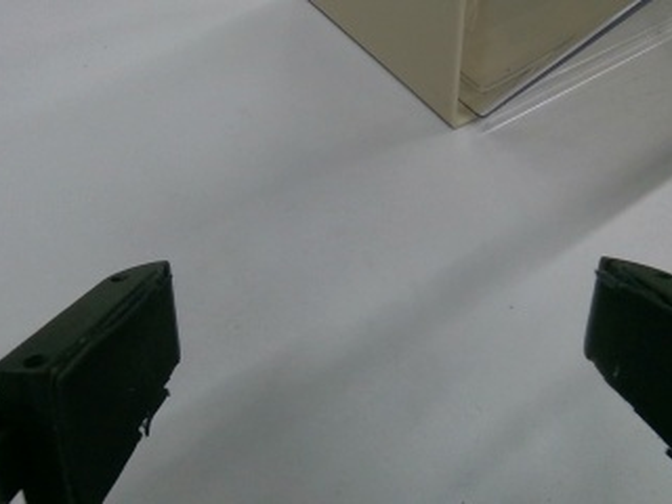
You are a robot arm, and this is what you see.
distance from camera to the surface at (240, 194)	0.164 m.
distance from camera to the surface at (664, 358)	0.065 m.
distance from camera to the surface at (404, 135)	0.182 m.
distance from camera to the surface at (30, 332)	0.134 m.
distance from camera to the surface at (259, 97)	0.192 m.
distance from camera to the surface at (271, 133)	0.181 m.
